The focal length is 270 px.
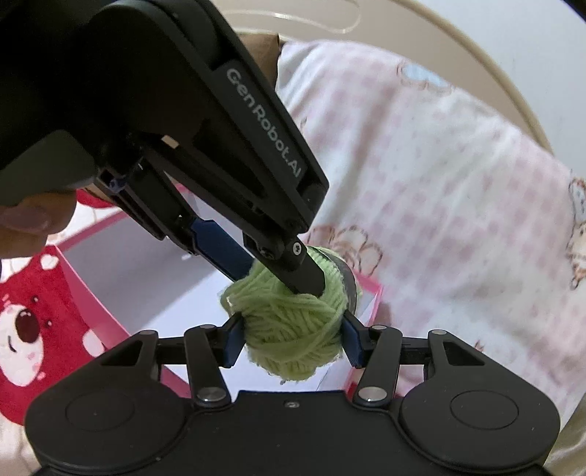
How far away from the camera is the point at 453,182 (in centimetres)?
25.5

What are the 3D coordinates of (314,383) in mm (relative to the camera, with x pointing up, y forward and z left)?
(-145, 279, -25)

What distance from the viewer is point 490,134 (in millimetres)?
230

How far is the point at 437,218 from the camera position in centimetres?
26.9

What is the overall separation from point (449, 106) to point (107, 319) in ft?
1.317

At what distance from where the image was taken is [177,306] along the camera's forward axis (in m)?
0.313

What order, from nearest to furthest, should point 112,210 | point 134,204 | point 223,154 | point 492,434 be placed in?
point 492,434 < point 223,154 < point 134,204 < point 112,210

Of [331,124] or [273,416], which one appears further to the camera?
[331,124]

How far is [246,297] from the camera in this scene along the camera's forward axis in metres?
0.121

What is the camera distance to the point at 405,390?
0.934 feet

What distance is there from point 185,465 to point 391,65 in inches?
14.92

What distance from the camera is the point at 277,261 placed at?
0.104m

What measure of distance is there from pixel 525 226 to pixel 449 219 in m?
0.096

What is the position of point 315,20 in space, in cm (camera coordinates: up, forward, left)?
(38.8, 32.9, -3.9)

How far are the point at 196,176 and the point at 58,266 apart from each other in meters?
0.373

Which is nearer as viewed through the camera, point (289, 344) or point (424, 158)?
point (289, 344)

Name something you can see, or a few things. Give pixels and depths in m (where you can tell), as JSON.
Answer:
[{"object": "yarn ball", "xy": [293, 329], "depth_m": 0.114}, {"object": "box", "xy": [91, 293], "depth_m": 0.166}, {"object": "red bear blanket", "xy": [26, 318]}]

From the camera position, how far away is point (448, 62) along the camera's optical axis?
0.271 metres
